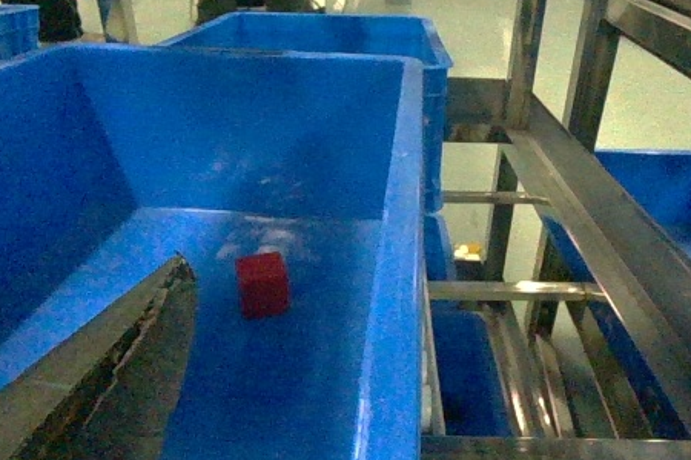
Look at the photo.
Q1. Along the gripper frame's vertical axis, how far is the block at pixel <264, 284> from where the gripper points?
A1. 25.6 cm down

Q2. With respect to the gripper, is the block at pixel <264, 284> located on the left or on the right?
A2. left

